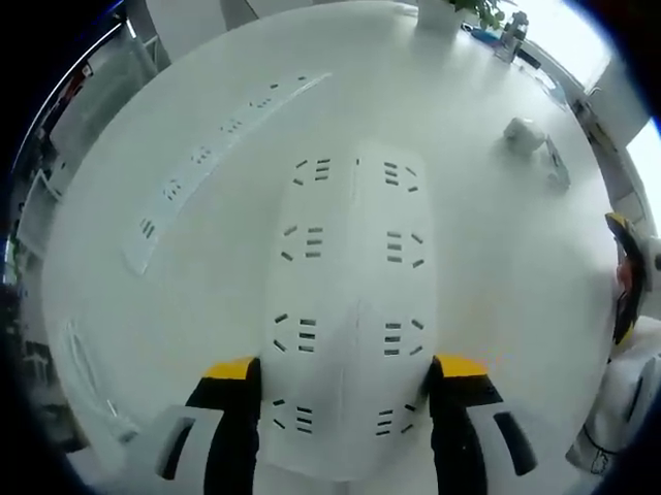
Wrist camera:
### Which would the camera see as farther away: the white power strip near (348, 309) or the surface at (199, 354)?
surface at (199, 354)

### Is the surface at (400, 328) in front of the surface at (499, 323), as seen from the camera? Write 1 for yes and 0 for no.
1

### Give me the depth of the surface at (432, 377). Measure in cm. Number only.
9.0

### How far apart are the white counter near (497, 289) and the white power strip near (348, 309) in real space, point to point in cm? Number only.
12.0

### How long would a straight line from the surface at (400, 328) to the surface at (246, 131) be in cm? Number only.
20.4

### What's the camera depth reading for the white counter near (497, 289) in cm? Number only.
13.1

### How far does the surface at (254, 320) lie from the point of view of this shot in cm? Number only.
12.5

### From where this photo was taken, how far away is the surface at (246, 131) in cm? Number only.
16.6

